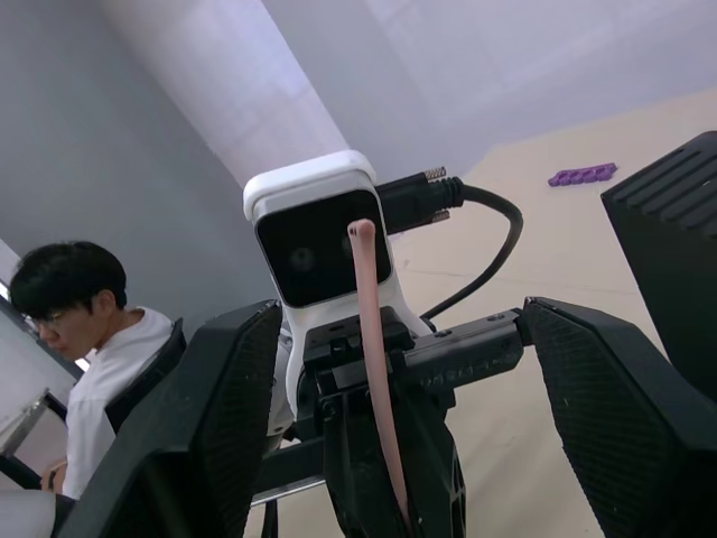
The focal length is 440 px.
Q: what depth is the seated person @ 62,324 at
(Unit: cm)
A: 93.5 centimeters
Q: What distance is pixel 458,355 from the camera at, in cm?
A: 13.5 centimeters
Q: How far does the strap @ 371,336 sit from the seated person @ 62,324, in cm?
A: 105.7 centimeters
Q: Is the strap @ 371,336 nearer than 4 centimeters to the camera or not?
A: nope
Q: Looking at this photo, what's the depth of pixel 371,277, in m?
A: 0.095 meters
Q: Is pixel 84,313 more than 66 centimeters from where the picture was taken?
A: yep
